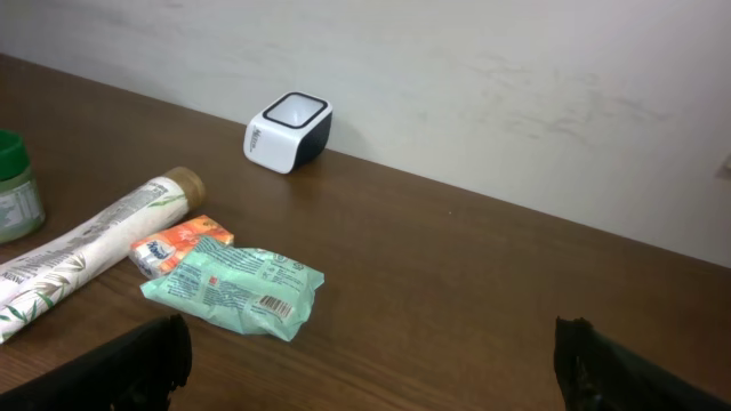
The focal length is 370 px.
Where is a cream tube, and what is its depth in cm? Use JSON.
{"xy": [51, 270], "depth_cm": 27.3}
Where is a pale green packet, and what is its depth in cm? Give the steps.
Pixel: (242, 287)
Endpoints: (179, 264), (310, 312)
Span in pixels = sqrt((310 - 179)^2 + (312 - 264)^2) = 140 px
True span: about 10.8 cm
Depth = focal length * true span / span in pixels = 370 * 10.8 / 140 = 28.5 cm
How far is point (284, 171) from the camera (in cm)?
53.1
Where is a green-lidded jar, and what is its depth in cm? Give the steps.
Pixel: (21, 209)
Endpoints: (22, 139), (22, 235)
Span in pixels = 235 - 139 = 96 px
True span: about 8.5 cm
Depth = focal length * true span / span in pixels = 370 * 8.5 / 96 = 32.8 cm
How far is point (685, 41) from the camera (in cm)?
44.5
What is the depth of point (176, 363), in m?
0.094
